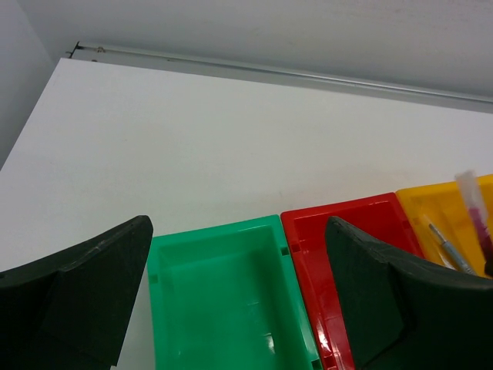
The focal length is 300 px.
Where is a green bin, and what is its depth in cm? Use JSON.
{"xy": [223, 308], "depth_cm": 30.3}
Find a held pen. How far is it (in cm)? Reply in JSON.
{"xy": [474, 212], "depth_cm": 24.5}
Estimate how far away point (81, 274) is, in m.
0.088
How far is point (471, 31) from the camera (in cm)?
42.4
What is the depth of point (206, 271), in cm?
31.7
